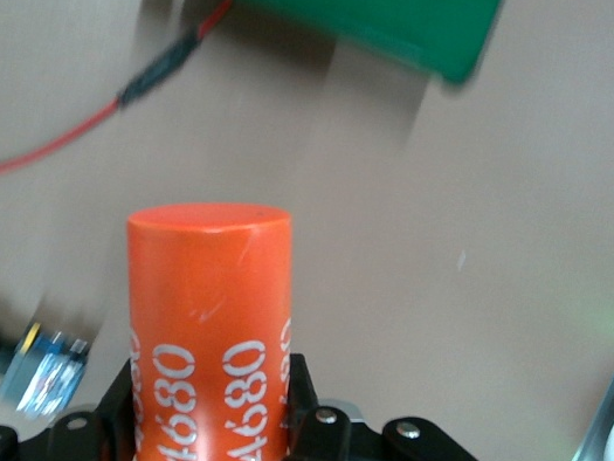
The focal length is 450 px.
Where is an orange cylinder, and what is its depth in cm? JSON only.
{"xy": [211, 261], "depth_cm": 10.4}
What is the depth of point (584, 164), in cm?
35.0
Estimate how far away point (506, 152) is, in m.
0.331
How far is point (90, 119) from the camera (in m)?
0.258
